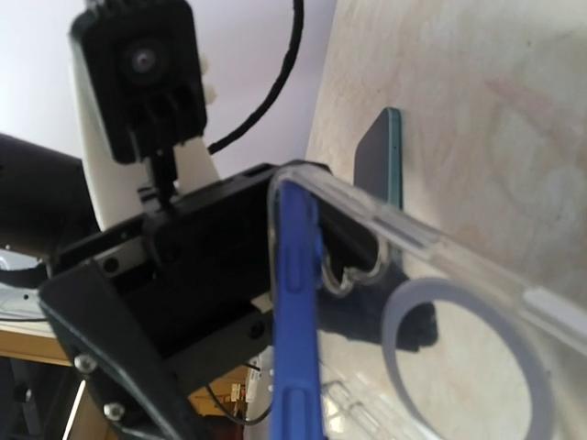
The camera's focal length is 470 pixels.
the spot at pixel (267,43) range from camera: 23.6 in
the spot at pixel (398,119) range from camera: 11.3 in
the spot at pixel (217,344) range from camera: 6.7 in
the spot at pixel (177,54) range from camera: 5.4 in
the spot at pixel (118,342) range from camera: 4.6 in
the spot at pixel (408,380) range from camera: 9.1 in
